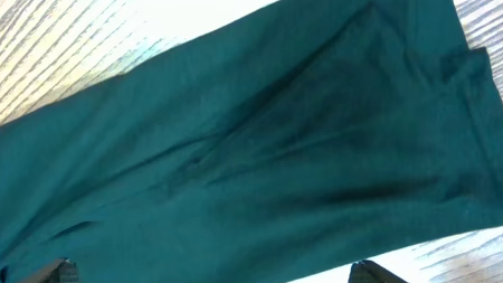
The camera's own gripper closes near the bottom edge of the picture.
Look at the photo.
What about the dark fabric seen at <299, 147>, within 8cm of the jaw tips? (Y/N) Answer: N
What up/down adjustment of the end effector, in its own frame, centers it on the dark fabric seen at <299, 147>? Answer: 3.8cm down
